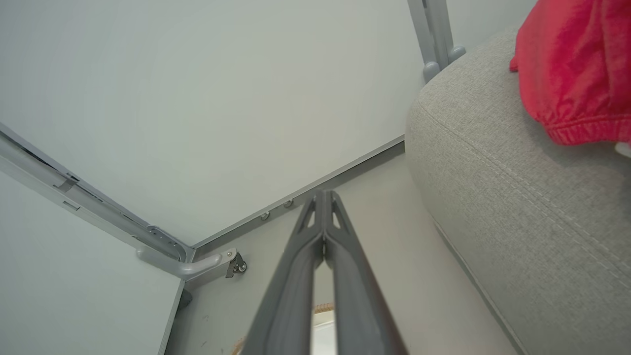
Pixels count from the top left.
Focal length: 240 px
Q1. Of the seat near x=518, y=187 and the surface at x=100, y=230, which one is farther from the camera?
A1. surface at x=100, y=230

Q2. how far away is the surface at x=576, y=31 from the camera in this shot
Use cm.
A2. 14.9

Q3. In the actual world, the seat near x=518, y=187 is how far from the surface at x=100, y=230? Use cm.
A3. 84.8

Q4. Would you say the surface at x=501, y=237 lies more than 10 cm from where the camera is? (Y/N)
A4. Y.

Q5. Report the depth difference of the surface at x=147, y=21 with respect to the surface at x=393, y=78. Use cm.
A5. -13.1

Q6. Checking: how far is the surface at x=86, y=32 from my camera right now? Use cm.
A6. 45.4

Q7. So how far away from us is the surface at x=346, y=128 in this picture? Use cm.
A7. 66.2

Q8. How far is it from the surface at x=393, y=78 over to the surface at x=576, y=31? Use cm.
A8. 46.9

